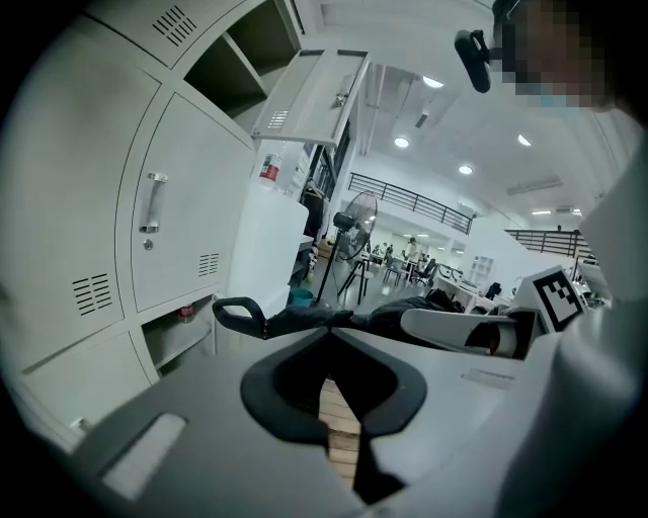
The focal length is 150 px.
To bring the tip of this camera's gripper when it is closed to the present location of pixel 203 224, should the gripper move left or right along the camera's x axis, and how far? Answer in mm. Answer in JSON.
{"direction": "left", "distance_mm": 297}

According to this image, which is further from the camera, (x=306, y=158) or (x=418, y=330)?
(x=306, y=158)

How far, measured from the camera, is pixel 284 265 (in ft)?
2.57

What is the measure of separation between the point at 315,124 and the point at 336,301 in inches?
77.65

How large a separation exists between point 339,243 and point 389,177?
488.4 centimetres

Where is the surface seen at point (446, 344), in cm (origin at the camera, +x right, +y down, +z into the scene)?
(9.5, 6.9, 9.2)

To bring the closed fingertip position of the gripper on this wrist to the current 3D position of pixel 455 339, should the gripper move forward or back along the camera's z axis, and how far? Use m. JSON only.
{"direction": "back", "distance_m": 0.021}

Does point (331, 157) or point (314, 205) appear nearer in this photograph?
point (314, 205)

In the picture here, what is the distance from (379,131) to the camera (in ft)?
12.60

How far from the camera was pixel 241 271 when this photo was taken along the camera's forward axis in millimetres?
463

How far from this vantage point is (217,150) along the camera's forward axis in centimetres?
25.4

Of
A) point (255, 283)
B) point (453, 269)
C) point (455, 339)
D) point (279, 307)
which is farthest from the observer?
point (453, 269)

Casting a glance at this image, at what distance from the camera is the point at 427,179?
15.530 ft

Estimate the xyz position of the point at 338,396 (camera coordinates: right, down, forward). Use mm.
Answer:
(87, 930, 806)

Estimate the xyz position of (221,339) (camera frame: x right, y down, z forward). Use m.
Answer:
(-0.363, 0.288, 0.433)

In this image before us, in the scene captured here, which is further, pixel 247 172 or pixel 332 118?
pixel 247 172

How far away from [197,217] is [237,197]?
0.437 ft

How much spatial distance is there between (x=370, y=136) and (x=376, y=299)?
490.9 cm

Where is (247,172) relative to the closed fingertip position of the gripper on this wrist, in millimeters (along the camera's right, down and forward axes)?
(-231, -296, 266)

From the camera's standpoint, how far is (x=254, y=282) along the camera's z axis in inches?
20.98

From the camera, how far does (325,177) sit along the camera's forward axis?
3527 mm

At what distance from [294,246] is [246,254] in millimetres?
394

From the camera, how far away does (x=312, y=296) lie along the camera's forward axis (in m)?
1.35

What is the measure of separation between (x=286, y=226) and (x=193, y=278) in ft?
1.36

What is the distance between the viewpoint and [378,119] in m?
3.40

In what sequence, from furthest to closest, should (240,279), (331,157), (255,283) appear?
(331,157) → (255,283) → (240,279)

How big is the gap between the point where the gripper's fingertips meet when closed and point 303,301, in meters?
1.22
